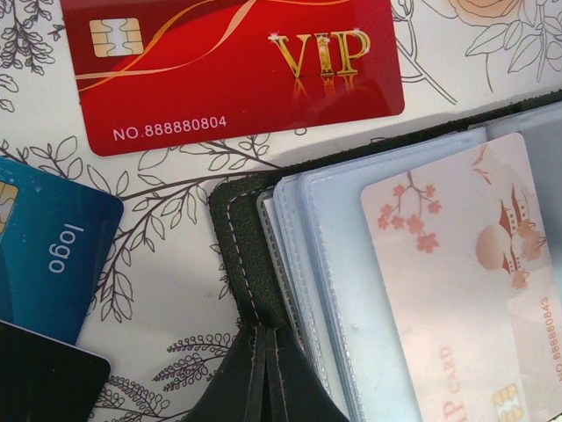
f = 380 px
<question>To drag the pale blossom card at pixel <453, 213> toward the middle of the image, which side of it do you hold, right or left?</question>
<answer>left</answer>
<question>Seen from the camera, which direction should I sweep my arm to get from the blue card at pixel <1, 230> over to the pale blossom card at pixel <453, 213>: right or left?</question>
<answer>right</answer>
<question>If y grows downward from the top of the photo, does the blue card at pixel <1, 230> have a bigger y than the red VIP card at pixel <199, 70>?</question>
<answer>yes</answer>
<question>Were the red VIP card at pixel <199, 70> swapped with the blue card at pixel <1, 230>, would the red VIP card at pixel <199, 70> move toward the right side of the frame?</question>
<answer>no</answer>
